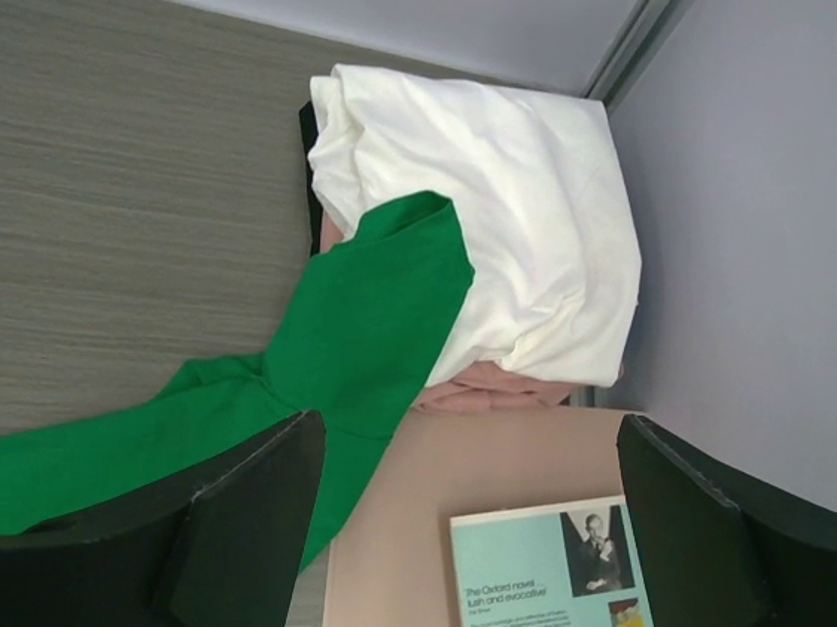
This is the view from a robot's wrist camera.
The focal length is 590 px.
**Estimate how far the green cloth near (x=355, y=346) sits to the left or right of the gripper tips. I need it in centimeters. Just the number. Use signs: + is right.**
-7.2

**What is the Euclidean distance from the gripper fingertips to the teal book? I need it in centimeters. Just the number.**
27.5

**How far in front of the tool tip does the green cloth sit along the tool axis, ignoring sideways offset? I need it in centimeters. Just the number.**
14.6

